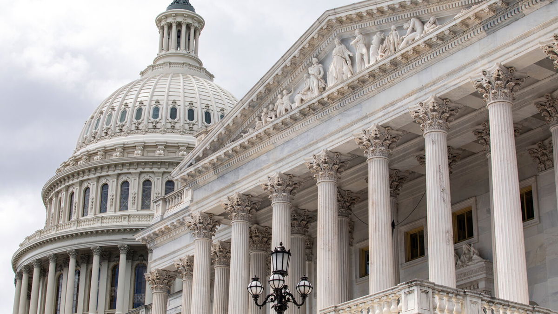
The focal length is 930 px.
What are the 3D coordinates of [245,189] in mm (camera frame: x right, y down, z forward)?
(-1542, 1468, 42344)

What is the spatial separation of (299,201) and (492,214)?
1153 centimetres

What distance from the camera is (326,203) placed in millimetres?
37500

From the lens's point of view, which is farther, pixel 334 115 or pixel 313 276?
pixel 313 276

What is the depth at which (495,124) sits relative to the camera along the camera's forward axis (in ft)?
101

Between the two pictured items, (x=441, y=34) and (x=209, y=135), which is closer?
(x=441, y=34)

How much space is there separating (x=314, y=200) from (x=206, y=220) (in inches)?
217

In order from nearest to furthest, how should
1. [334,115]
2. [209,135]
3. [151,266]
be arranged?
[334,115] → [209,135] → [151,266]

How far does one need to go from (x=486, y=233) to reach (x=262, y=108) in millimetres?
11826

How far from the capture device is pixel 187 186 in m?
46.9

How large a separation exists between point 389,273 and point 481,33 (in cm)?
914

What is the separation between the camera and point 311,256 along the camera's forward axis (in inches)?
1815

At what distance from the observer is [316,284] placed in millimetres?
45062

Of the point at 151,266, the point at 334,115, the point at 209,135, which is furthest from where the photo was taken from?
the point at 151,266

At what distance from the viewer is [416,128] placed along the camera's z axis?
3619 cm

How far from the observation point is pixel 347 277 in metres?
39.9

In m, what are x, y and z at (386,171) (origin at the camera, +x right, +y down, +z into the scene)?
(4.10, 0.55, 35.38)

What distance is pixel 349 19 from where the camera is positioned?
38.7 metres

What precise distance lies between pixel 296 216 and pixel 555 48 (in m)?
18.0

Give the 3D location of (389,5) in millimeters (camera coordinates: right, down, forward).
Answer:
(4325, -5936, 36250)

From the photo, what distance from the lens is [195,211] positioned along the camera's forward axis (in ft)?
149

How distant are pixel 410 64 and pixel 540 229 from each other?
8.25 metres

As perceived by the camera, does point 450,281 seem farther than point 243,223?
No
